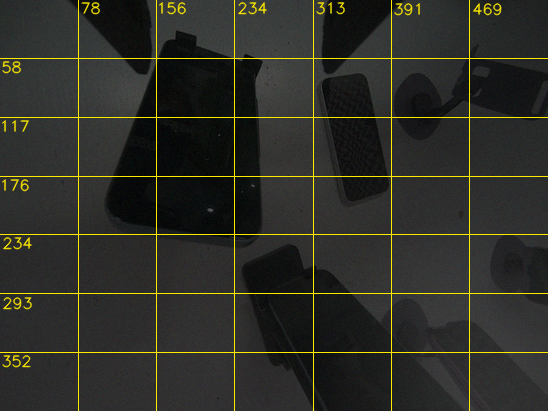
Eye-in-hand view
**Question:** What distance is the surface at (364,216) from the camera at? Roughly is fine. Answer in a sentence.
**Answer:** I'd say 331 millimeters.

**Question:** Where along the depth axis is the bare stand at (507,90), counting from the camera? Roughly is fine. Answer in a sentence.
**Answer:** The depth is 286 millimeters.

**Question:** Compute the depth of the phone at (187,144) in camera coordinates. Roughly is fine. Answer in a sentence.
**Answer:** Its depth is about 117 millimeters.

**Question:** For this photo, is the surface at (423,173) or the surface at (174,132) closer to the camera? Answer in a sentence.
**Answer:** The surface at (174,132) is closer to the camera.

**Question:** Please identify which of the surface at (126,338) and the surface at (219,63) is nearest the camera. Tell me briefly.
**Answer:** The surface at (219,63).

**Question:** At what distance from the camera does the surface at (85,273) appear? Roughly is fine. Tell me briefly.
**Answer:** About 199 millimeters.

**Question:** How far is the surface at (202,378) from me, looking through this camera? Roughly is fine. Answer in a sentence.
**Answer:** It's 247 millimeters away.

